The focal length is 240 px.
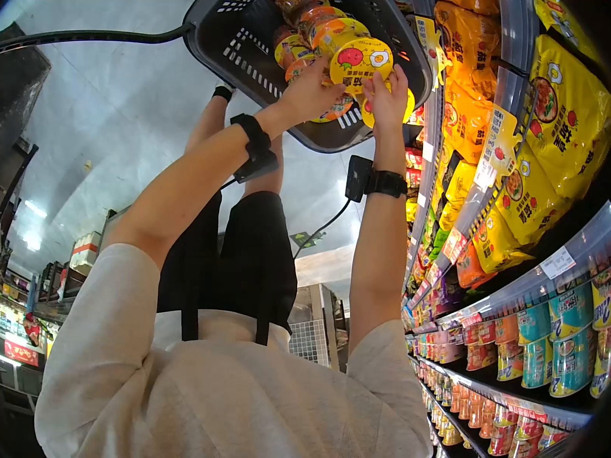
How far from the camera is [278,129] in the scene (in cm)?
29.3

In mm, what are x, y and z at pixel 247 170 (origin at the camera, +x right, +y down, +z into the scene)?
(-82, -84, 324)

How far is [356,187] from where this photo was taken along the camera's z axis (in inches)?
13.76

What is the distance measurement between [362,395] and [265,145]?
33.5 cm

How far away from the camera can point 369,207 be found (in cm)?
36.3

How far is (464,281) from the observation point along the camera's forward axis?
69.0 cm

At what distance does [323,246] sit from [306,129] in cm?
172.2

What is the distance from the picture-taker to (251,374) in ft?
0.706

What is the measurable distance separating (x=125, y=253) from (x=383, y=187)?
1.129 feet

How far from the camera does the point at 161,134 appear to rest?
2.934ft

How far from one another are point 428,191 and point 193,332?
0.973 m

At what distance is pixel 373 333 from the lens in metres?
0.277

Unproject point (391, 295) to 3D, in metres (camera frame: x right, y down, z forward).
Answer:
(0.122, 0.093, 0.306)

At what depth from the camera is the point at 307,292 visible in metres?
3.545

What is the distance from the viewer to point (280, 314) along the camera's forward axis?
48.9 centimetres

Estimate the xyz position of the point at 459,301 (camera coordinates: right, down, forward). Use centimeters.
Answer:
(81.2, 37.0, 99.0)
